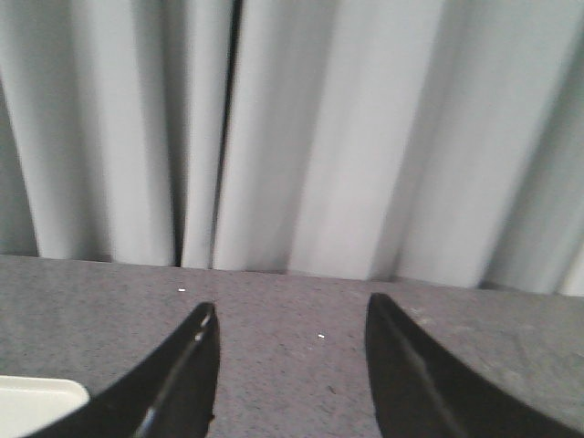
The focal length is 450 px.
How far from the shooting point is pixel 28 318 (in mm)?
545

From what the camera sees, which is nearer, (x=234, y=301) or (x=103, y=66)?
(x=103, y=66)

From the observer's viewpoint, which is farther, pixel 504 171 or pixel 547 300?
pixel 547 300

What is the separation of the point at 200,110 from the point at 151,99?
5.8 cm

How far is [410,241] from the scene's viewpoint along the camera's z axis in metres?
0.69

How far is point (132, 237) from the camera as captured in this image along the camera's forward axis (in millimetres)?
629

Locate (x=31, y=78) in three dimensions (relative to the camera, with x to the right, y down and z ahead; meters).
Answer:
(-0.291, -0.147, 0.512)

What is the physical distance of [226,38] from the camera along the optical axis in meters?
0.49

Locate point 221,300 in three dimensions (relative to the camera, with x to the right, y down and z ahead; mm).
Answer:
(-91, 124, 605)

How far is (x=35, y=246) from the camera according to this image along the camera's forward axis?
0.67m

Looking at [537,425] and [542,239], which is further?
[542,239]

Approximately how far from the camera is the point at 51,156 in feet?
1.86

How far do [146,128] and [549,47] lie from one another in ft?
1.56

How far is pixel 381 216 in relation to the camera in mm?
618

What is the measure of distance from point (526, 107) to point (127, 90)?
0.48 metres

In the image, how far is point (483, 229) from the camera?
647 mm

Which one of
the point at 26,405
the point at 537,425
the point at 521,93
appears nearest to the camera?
the point at 537,425

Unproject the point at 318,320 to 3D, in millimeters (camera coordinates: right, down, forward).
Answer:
(39, 149, 595)

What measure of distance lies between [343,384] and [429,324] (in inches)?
6.59

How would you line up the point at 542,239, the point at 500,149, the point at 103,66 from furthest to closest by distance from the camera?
the point at 542,239
the point at 500,149
the point at 103,66

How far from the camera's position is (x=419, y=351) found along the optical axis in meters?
0.08

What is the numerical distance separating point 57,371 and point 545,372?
1.884ft

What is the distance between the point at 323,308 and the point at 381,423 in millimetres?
523
